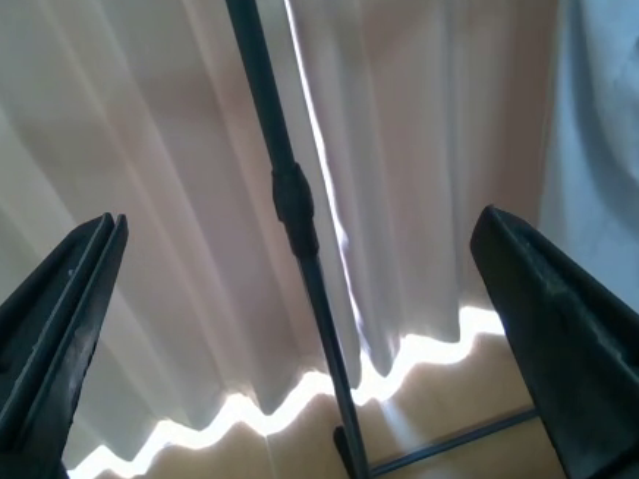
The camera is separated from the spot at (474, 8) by 72 cm.
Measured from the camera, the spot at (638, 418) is 11 cm away.
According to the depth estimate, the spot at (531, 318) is 15 cm from the camera.
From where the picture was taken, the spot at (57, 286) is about 13 cm away.
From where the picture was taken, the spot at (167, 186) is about 68 cm away.
